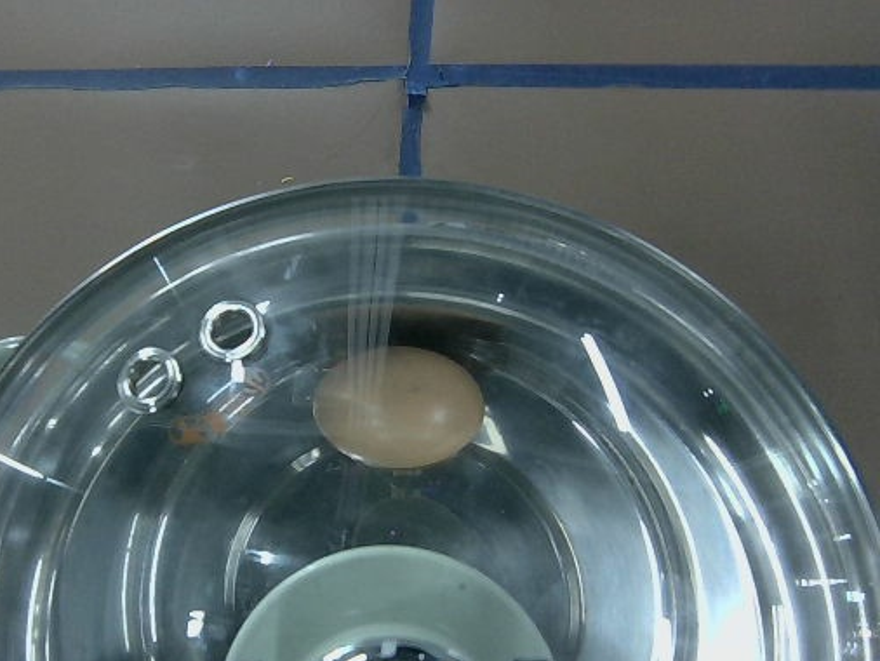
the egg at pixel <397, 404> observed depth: 28.0 cm
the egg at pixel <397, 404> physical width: 6.0 cm
